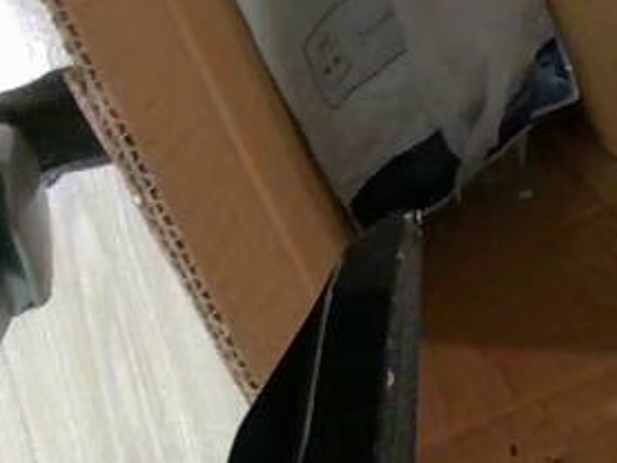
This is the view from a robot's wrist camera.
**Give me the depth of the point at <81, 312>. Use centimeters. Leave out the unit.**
82.6

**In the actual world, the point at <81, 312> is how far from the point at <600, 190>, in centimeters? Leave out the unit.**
53.5

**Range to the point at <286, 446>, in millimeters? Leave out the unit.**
75

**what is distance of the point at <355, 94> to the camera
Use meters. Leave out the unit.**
0.380

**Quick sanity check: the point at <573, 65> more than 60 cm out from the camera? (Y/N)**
N

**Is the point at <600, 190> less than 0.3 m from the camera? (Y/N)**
N

